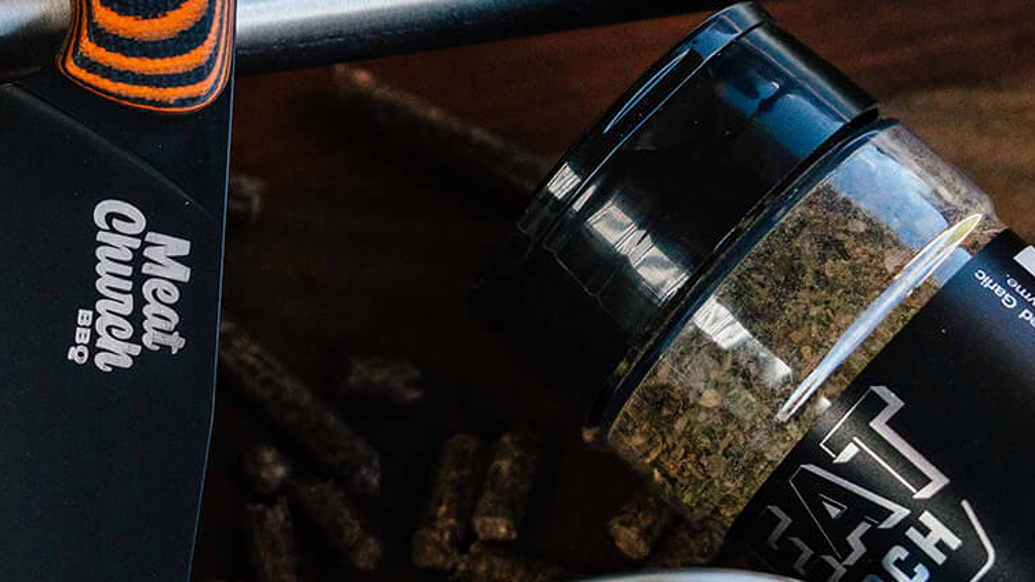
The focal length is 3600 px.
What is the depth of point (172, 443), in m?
0.508
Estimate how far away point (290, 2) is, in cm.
54.7
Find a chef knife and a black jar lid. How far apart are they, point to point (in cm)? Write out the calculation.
Chef knife: pixel (46, 243), depth ≈ 51.1 cm
Black jar lid: pixel (663, 193), depth ≈ 50.6 cm
Offset across the image ≈ 8.7 cm
Depth offset = 51.1 − 50.6 = 0.5 cm
Distance = √(offset across the image² + depth offset²) = √(8.7² + 0.5²) = 8.7 cm
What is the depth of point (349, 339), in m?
0.568
